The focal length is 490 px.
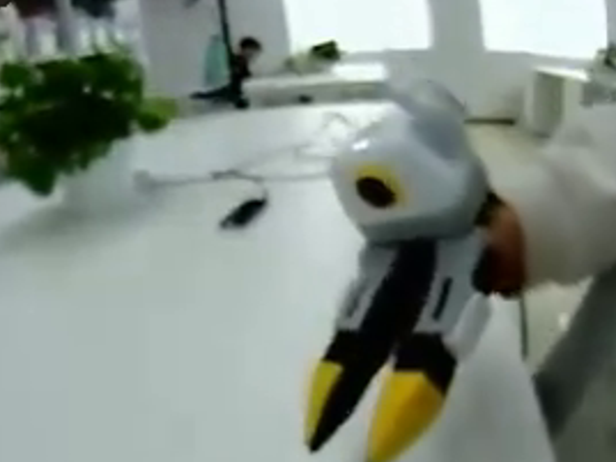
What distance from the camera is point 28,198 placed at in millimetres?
1000

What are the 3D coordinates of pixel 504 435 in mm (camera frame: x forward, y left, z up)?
(298, -141, -134)

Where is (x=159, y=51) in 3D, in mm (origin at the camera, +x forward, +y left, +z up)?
(4593, 1430, 1858)

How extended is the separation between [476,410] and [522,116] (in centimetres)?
512.7

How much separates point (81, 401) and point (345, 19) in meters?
4.907

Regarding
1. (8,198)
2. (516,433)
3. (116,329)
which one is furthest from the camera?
(8,198)

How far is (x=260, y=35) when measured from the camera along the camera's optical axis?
188.16 inches

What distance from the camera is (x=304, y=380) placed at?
36.8 cm

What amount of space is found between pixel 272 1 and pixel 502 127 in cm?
267.4

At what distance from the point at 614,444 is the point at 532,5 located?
5284 mm

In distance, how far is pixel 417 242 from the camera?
0.922 feet

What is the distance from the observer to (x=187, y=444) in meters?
0.305

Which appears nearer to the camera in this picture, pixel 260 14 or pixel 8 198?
pixel 8 198

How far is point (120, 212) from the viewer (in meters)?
0.815

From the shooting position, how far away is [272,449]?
300 mm

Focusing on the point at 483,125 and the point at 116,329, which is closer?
the point at 116,329

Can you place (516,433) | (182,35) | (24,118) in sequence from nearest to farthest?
(516,433) → (24,118) → (182,35)

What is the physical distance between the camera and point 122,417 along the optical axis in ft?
1.084

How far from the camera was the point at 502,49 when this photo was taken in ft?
15.026

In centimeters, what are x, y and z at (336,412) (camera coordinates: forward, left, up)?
(24.6, -1.7, -9.5)

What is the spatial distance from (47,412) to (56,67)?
0.606 meters

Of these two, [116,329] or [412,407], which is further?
[116,329]

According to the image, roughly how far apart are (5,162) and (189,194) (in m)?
0.340
